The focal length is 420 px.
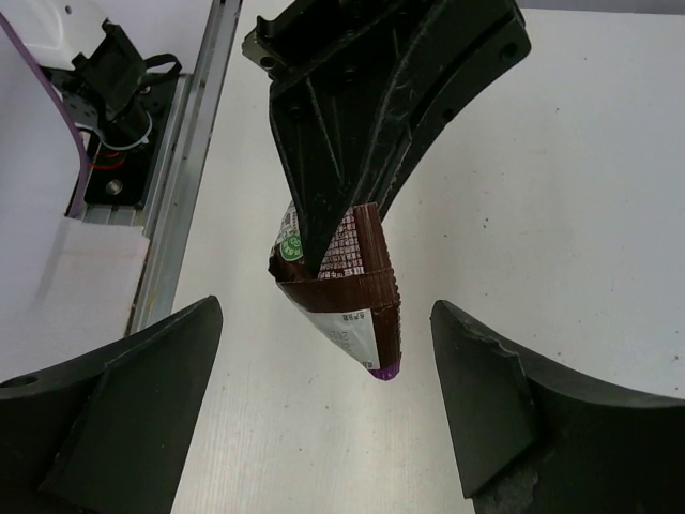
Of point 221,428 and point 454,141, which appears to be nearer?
point 221,428

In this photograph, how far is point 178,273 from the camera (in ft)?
1.527

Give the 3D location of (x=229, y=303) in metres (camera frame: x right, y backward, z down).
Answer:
(-0.122, -0.450, 0.043)

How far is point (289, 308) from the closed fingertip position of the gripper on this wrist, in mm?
304

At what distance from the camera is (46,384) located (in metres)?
0.073

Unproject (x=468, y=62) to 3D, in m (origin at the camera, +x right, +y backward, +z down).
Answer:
(0.048, -0.160, -0.077)

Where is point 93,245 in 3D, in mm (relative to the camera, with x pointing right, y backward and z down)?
(-285, -475, -20)

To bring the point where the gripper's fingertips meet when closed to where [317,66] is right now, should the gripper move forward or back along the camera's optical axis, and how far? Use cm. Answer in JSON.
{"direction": "forward", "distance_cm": 2.0}

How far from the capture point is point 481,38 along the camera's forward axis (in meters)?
0.156

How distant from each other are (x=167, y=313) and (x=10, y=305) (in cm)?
17.5

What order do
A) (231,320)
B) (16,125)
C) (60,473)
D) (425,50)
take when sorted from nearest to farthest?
(60,473) → (425,50) → (231,320) → (16,125)

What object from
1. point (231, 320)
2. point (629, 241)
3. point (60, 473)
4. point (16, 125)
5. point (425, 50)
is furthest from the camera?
point (16, 125)

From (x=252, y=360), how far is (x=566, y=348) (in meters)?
0.324

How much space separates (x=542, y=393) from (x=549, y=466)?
0.46 inches

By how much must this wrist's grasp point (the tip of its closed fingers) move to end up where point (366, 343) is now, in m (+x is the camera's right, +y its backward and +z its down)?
(0.015, -0.006, 0.013)

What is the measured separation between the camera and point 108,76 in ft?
1.340

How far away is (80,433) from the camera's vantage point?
0.072m

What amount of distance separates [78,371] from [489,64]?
170 mm

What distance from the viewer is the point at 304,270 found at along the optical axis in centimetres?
17.0

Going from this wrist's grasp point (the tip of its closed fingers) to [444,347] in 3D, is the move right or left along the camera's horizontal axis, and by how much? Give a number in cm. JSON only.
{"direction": "right", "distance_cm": 3.9}

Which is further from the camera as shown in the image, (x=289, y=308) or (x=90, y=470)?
(x=289, y=308)

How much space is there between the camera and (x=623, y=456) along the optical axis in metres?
0.054

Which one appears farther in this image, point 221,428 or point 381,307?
point 221,428

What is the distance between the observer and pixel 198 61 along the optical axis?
0.583 m

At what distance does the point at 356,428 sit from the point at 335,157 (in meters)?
0.309

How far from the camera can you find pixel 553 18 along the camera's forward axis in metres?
0.610
